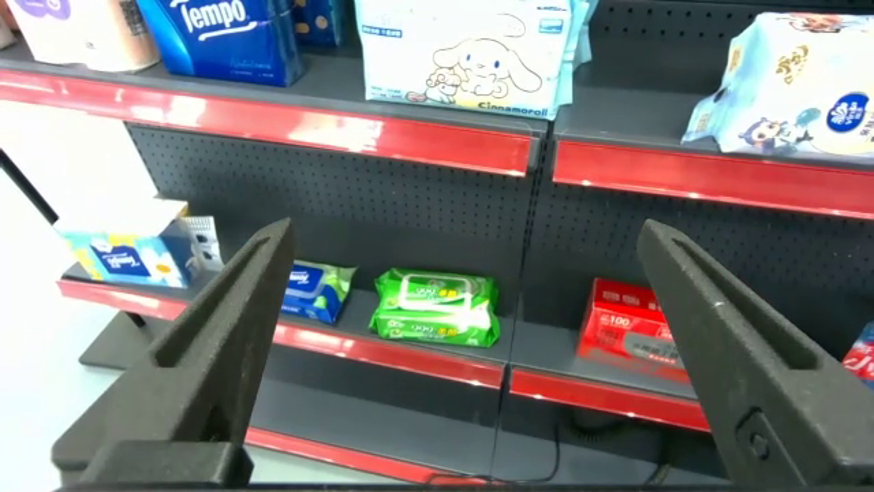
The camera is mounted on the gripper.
How wide is the green wipes pack at pixel (x=434, y=308), for grasping purposes (inches)? Just the number. 4.3
What's the spatial distance between the cartoon-printed tissue pack at pixel (x=459, y=53) and the green wipes pack at pixel (x=434, y=308) (inches)? Just the number. 15.3
Give me the longest visible dimension of the green wipes pack at pixel (x=434, y=308). I need it in inches. Just the number. 6.9
Need depth of the red box at pixel (x=626, y=339) from the camera. I need it in inches. Just the number. 26.6
Check which of the green wipes pack at pixel (x=434, y=308) and the cartoon-printed tissue pack at pixel (x=459, y=53) is farther from the camera. green wipes pack
